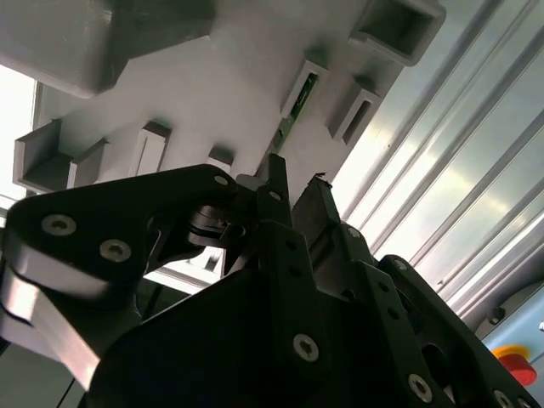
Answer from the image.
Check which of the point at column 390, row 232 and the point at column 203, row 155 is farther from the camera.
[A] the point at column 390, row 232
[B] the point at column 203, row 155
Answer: [A]
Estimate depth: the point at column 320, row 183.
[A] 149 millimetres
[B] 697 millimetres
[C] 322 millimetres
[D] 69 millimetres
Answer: [A]
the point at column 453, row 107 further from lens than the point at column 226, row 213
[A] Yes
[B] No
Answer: [A]
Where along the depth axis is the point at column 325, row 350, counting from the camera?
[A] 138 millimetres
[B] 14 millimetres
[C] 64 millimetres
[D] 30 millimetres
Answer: [C]
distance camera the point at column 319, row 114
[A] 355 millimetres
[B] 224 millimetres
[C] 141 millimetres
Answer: [B]
